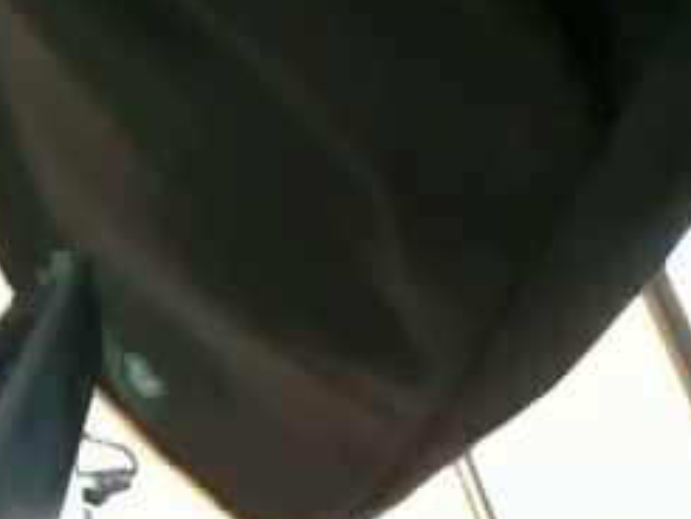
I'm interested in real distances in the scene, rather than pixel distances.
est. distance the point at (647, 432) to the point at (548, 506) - 0.2 metres.
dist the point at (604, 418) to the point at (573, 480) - 0.1 metres.
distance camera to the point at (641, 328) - 1.3 metres.
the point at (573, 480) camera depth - 1.2 metres.
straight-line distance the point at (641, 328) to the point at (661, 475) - 0.2 metres.
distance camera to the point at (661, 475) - 1.2 metres.
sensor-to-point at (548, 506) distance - 1.2 metres.
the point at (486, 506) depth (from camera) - 1.2 metres.
